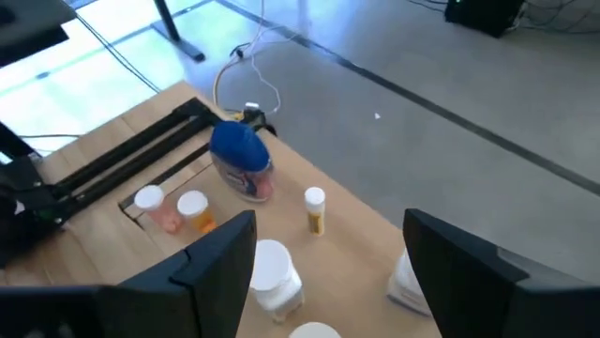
Compare the blue-lidded jar and the pink bottle at pixel (148, 200). Which is longer in real life?
The blue-lidded jar
In the displayed image, does the white bottle at pixel (276, 283) lie down or up relative to the pink bottle at pixel (148, 200)?
Down
Which direction in the image, down or up, should the white bottle at pixel (276, 283) be moved toward the blue-lidded jar?
Up
For the white bottle at pixel (276, 283) to end up at the pink bottle at pixel (148, 200), does it shift right or left?
Left
The blue-lidded jar is the destination. Which way should the pink bottle at pixel (148, 200) be pushed: left or right?
Right
